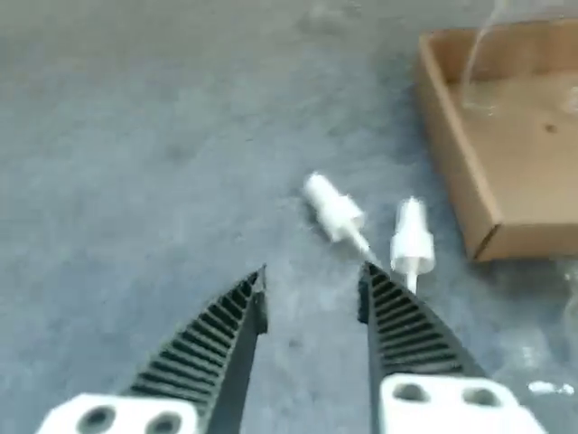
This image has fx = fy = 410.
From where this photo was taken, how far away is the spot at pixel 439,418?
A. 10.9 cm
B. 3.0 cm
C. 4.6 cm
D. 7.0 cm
D.
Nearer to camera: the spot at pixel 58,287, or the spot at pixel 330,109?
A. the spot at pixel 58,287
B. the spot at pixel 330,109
A.
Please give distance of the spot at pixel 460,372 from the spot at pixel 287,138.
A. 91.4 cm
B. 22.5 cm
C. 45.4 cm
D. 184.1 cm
B.
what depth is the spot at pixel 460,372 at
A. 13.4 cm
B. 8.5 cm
B.
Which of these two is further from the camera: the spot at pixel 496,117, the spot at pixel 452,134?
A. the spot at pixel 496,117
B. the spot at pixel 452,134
A.
